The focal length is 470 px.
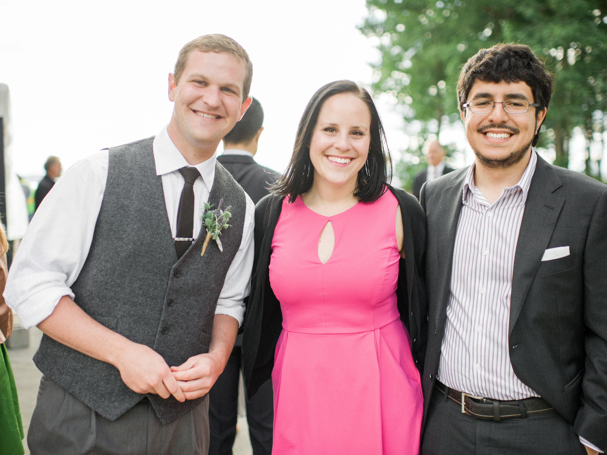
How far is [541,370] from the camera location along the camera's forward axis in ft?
5.61

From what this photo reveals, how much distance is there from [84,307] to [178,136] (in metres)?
0.68

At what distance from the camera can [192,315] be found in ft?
5.53

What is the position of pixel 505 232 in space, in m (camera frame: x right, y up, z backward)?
(0.80, -0.02, -1.84)

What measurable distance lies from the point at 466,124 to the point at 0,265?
2523 millimetres

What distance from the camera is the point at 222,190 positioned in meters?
1.88

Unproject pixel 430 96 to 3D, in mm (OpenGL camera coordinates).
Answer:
(4420, 4583, -16349)

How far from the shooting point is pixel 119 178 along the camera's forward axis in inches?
63.8

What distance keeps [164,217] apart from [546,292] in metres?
1.40

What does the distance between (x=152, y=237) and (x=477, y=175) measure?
1.35 meters

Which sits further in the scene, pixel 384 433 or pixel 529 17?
pixel 529 17

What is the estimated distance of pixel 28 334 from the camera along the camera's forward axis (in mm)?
5702

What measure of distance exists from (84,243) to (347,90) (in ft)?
4.29

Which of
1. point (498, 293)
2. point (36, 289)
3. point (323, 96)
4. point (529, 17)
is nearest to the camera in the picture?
point (36, 289)

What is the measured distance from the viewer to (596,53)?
11077mm

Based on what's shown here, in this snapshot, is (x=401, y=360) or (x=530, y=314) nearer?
(x=530, y=314)

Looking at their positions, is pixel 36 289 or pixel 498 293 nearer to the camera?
pixel 36 289

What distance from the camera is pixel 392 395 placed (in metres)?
2.01

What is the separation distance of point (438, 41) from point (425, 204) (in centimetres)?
1344

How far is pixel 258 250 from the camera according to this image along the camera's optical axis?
89.6 inches

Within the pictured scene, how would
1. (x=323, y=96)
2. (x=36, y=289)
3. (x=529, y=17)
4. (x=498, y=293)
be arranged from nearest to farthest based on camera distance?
(x=36, y=289)
(x=498, y=293)
(x=323, y=96)
(x=529, y=17)

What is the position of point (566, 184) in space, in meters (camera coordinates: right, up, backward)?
(1.01, 0.17, -1.79)

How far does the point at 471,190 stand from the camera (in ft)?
6.53
